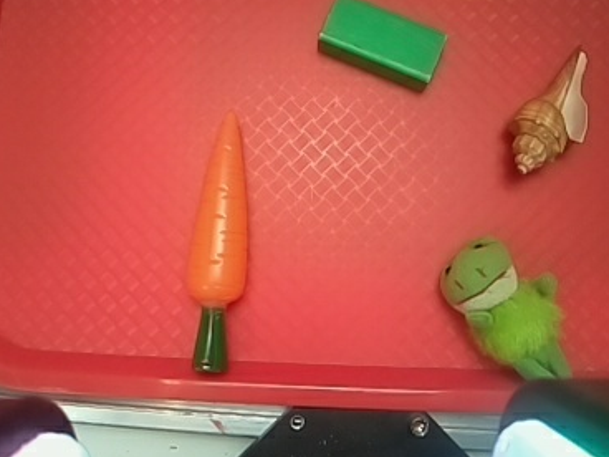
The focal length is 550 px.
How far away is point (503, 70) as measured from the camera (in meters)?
0.297

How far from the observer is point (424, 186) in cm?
29.0

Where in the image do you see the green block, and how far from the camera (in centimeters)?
[383, 38], 28.4 centimeters

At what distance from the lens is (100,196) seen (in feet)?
0.954

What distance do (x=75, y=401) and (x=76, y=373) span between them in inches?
0.96

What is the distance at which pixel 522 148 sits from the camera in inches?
10.56

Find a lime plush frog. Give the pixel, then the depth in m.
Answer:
[500, 302], 0.256 m

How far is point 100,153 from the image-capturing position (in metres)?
0.294

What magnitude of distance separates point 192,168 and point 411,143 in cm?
11.7

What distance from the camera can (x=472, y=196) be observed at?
11.40 inches

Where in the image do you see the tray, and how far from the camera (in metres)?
(5, 161), 0.293 metres

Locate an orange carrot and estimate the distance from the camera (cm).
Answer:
(220, 235), 27.2 cm

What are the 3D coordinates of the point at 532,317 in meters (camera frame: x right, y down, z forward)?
(0.105, 0.041, 0.253)

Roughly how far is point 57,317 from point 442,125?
0.230 metres

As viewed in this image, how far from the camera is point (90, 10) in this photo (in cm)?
30.3

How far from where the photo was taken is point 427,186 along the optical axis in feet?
0.952

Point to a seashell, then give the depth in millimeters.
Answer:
(550, 120), 266 millimeters

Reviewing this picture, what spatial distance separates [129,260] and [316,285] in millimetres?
100

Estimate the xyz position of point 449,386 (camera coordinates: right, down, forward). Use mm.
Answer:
(71, 77, 268)
